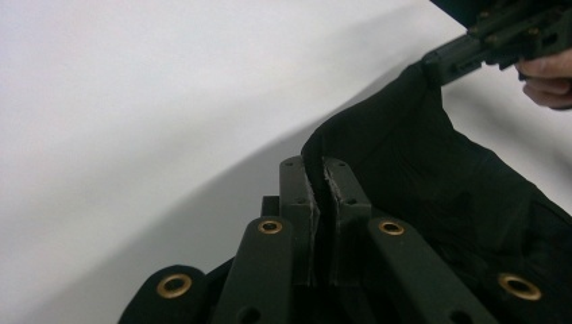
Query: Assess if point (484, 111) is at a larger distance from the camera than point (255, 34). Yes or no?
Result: Yes.
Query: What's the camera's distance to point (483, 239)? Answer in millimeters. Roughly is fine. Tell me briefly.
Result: Point (483, 239) appears at a camera distance of 201 mm.
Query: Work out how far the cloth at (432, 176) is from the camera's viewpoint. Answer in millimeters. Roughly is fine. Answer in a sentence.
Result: From the look of it, the cloth at (432, 176) is 217 mm from the camera.
